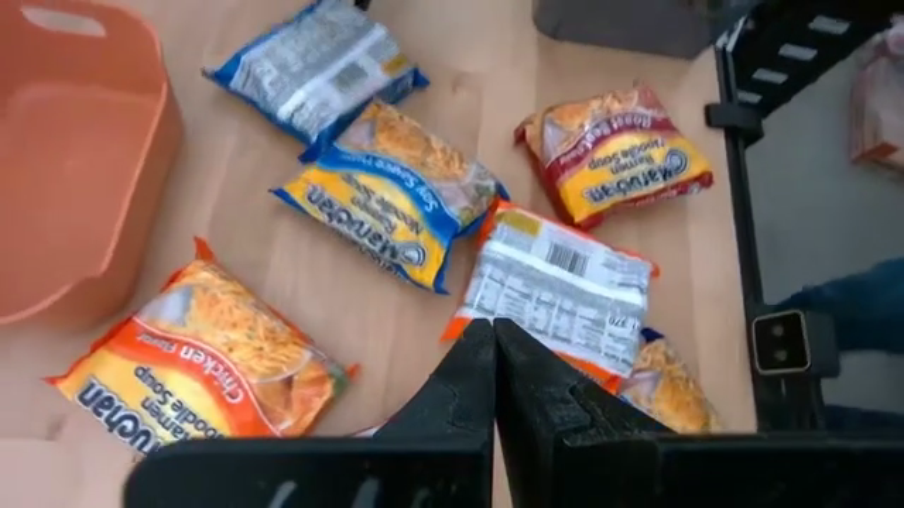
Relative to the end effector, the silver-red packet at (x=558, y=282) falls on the right.
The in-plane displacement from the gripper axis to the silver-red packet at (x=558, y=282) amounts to 2.4 in to the right and 2.7 in down.
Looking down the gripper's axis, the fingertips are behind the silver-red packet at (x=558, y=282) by 7.7 in.
